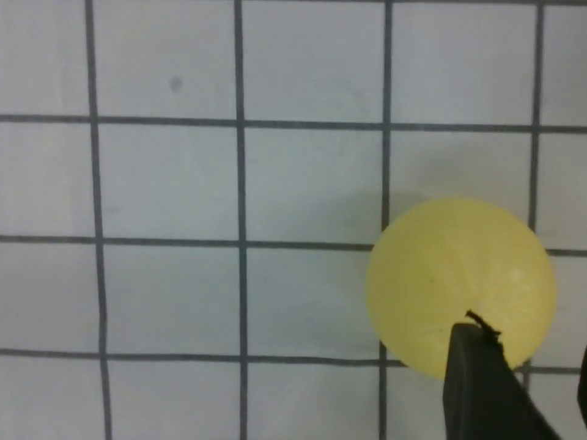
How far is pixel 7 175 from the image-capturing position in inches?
7.67

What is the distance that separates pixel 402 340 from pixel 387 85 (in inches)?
3.29

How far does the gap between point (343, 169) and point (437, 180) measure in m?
0.03

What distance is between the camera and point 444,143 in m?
0.18

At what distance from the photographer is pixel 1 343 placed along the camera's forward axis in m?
0.20

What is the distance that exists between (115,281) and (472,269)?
4.72 inches

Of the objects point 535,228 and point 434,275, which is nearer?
point 434,275

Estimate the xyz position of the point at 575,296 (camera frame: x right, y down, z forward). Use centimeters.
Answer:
(9.6, 2.6, 18.5)

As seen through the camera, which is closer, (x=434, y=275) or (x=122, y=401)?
(x=434, y=275)

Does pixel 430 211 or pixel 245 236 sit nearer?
pixel 430 211

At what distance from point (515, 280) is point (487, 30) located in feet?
0.28

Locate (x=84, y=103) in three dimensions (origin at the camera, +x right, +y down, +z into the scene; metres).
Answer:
(-0.070, -0.039, 0.191)

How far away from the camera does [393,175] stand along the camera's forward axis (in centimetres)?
18.6

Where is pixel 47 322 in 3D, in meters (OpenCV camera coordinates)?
(-0.086, 0.036, 0.199)

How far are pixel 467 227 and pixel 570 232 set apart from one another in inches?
1.92

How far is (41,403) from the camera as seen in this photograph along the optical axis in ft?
0.66

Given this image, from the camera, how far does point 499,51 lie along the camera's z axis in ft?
0.59

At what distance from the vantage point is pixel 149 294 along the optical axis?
7.68 inches

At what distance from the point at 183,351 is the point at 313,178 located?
0.08 meters

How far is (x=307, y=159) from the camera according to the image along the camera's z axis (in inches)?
7.38

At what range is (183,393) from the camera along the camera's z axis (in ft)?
0.65
